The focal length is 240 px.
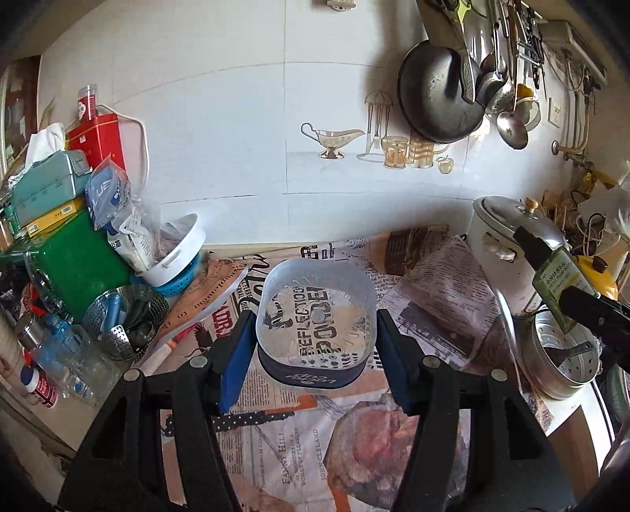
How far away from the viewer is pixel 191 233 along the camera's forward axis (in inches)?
16.13

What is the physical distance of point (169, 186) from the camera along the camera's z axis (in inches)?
16.11

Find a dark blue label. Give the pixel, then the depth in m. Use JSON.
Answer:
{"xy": [308, 377], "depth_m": 0.090}

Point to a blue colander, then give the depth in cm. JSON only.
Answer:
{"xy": [177, 283], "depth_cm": 42.6}

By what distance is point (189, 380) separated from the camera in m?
0.062

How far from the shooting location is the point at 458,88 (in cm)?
30.0

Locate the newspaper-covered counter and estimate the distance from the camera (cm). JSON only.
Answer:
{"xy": [437, 299], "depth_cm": 41.5}

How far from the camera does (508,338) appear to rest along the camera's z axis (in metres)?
0.297

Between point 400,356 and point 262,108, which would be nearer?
point 400,356

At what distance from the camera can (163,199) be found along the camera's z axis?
424 mm

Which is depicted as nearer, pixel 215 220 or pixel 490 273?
pixel 490 273

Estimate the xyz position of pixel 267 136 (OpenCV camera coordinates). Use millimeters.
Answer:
(-83, -211, 393)

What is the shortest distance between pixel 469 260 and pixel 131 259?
641 millimetres

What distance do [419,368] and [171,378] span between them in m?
0.085

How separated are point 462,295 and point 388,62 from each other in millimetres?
453

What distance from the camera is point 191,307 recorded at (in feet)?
1.383

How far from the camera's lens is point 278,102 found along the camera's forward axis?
0.360 meters

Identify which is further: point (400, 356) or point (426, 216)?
point (426, 216)

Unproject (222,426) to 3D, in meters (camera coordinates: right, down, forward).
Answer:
(-0.124, 0.232, 0.253)

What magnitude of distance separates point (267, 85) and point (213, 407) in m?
0.442
